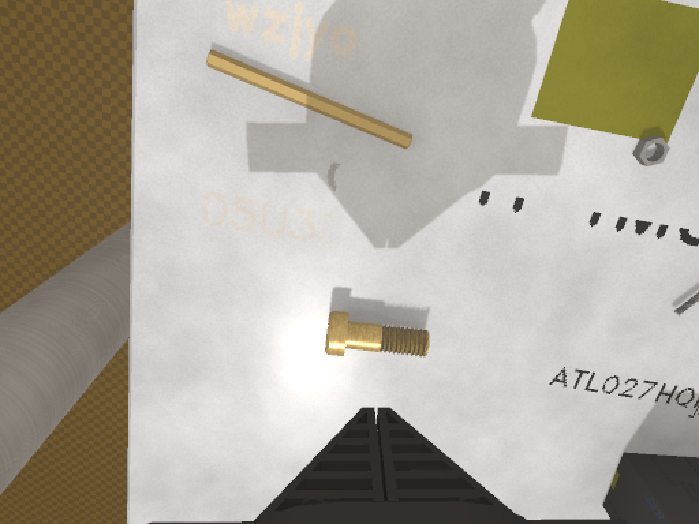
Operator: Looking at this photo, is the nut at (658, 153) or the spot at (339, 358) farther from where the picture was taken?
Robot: It would be the spot at (339, 358).
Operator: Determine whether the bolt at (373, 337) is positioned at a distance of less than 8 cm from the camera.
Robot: No
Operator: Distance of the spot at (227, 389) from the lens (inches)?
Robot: Estimated at 9 in.
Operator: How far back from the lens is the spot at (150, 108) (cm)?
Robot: I'd say 18 cm.
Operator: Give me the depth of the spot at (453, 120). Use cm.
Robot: Close to 18 cm.
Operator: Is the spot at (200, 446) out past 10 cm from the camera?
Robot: Yes
